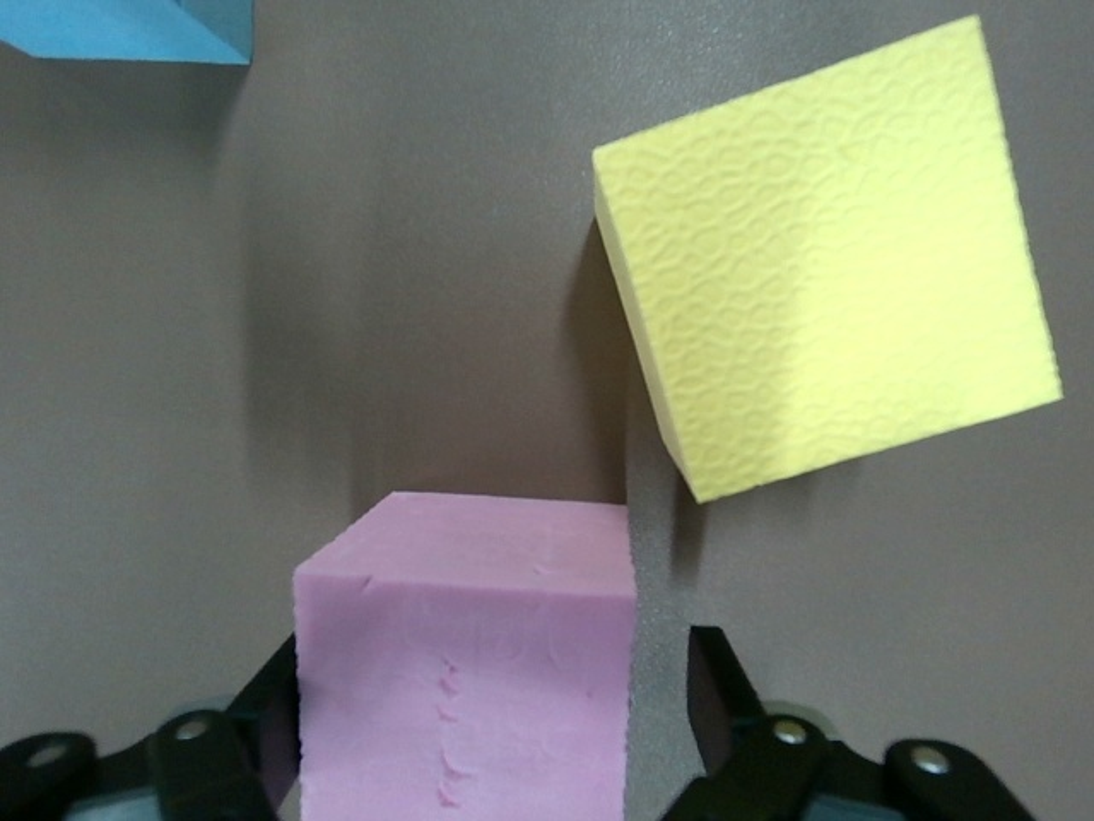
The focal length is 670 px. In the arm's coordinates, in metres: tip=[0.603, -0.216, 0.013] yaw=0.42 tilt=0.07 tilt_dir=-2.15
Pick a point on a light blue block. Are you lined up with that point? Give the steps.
Light blue block: at (74, 29)
Going straight down, the gripper lands at: (510, 668)
Gap right in the image ≈ -0.095 m
Gap up in the image ≈ 0.154 m
Image right, in the arm's axes = (cos(yaw), sin(yaw)) = (cos(0.42), sin(0.42)) = (0.913, 0.408)
Image up, in the arm's axes = (-sin(yaw), cos(yaw)) = (-0.408, 0.913)
Move = gap right × image right + gap up × image up = -0.095 × (0.913, 0.408) + 0.154 × (-0.408, 0.913) = (-0.150, 0.102) m
Target = tip + move = (0.603, -0.216) + (-0.150, 0.102) = (0.453, -0.114) m
Length of the move = √((-0.150)² + 0.102²) = 0.181 m
Lined up (within 0.02 m)? 0.181 ≥ 0.02, so no
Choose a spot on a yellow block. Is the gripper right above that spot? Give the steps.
Yellow block: at (814, 235)
Going straight down, the gripper lands at: (510, 668)
Gap right in the image ≈ 0.058 m
Gap up in the image ≈ 0.097 m
Image right, in the arm's axes = (cos(yaw), sin(yaw)) = (cos(0.42), sin(0.42)) = (0.913, 0.408)
Image up, in the arm's axes = (-sin(yaw), cos(yaw)) = (-0.408, 0.913)
Move = gap right × image right + gap up × image up = 0.058 × (0.913, 0.408) + 0.097 × (-0.408, 0.913) = (0.013, 0.112) m
Target = tip + move = (0.603, -0.216) + (0.013, 0.112) = (0.616, -0.104) m
Length of the move = √(0.013² + 0.112²) = 0.113 m
Lined up (within 0.02 m)? 0.113 ≥ 0.02, so no
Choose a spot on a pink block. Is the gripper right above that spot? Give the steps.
Pink block: at (465, 623)
Going straight down, the gripper lands at: (510, 668)
Gap right in the image ≈ -0.002 m
Gap up in the image ≈ 0.030 m
Image right, in the arm's axes = (cos(yaw), sin(yaw)) = (cos(0.42), sin(0.42)) = (0.913, 0.408)
Image up, in the arm's axes = (-sin(yaw), cos(yaw)) = (-0.408, 0.913)
Move = gap right × image right + gap up × image up = -0.002 × (0.913, 0.408) + 0.030 × (-0.408, 0.913) = (-0.014, 0.027) m
Target = tip + move = (0.603, -0.216) + (-0.014, 0.027) = (0.589, -0.189) m
Length of the move = √((-0.014)² + 0.027²) = 0.030 m
Lined up (within 0.02 m)? 0.030 ≥ 0.02, so no
